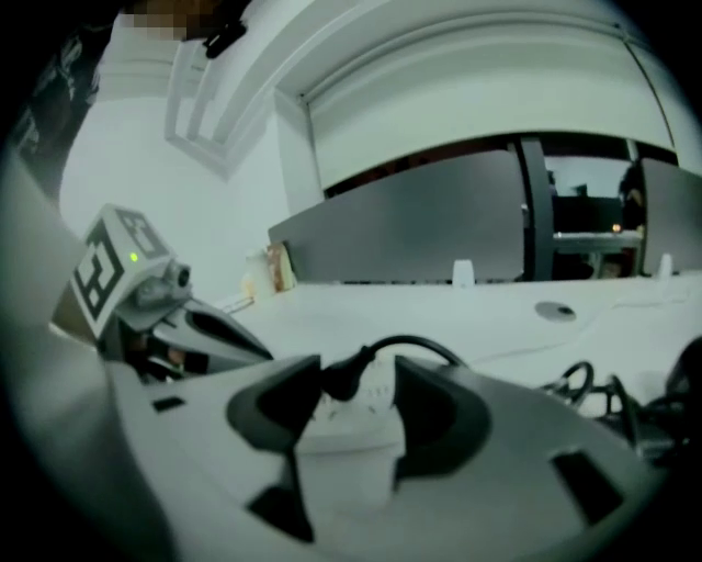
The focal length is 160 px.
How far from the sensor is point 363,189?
360mm

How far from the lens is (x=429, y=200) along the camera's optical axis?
0.948 feet

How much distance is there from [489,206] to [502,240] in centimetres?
6.6

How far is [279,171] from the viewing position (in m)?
0.638

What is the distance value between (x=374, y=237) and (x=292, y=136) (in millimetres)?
754

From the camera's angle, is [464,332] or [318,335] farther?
[318,335]

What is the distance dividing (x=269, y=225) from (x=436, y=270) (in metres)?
0.820

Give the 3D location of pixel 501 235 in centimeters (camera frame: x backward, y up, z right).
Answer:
(-23.3, 7.6, 26.2)

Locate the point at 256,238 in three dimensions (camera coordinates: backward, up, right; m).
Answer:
(-0.928, 0.246, -0.621)

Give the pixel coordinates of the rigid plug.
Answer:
[340,375]

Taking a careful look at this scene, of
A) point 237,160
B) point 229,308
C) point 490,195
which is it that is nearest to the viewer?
point 490,195

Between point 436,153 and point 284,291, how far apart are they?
0.765 m

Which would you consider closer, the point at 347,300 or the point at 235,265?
the point at 347,300

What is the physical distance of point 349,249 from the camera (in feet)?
1.440

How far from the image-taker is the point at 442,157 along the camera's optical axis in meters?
0.497

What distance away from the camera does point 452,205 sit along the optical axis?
10.57 inches

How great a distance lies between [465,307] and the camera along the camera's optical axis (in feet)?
0.771

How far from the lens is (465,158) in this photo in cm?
22.5
